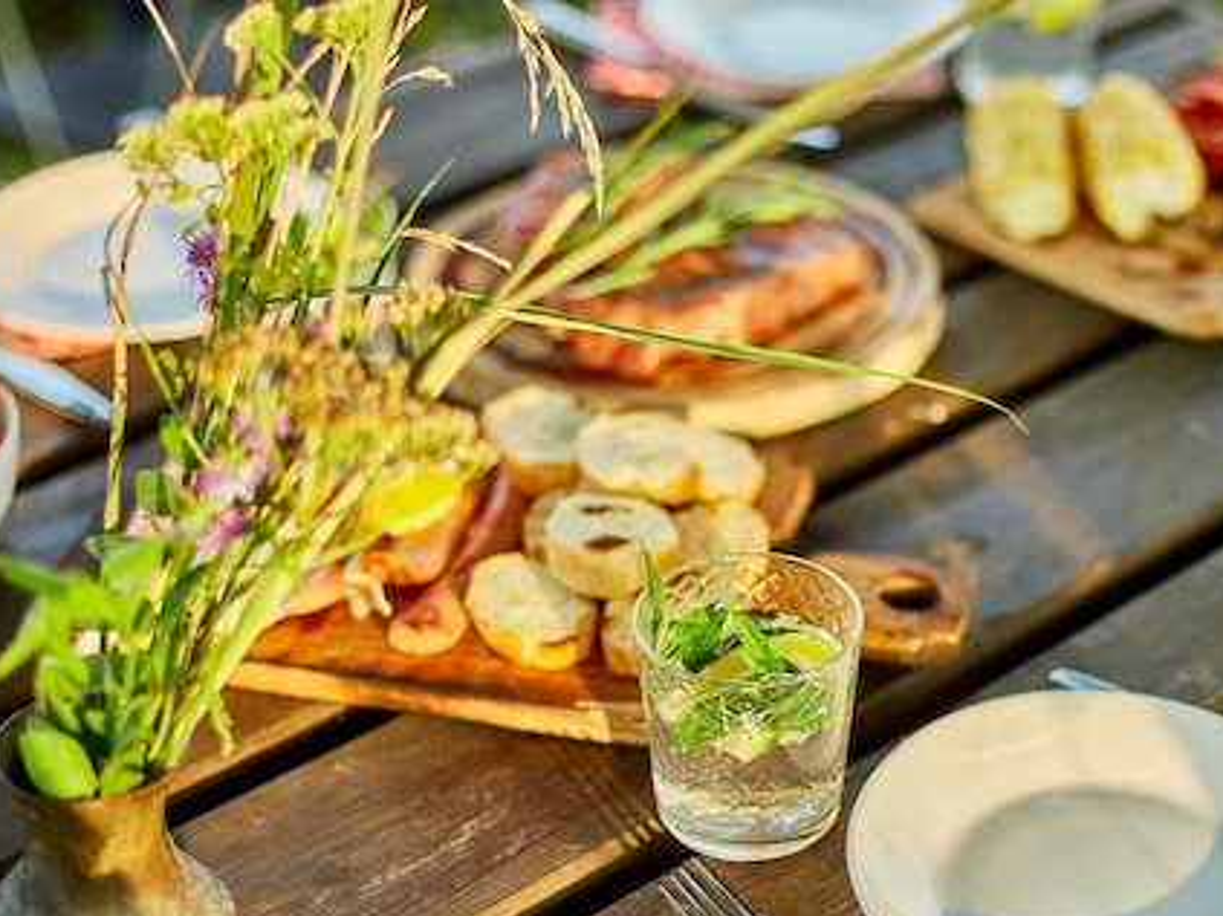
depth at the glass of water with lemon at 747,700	118 cm.
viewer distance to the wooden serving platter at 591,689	130 cm.
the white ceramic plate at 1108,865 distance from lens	120 cm.
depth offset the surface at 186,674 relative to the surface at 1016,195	-57 cm.
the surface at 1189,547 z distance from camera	145 cm.
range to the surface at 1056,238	168 cm.
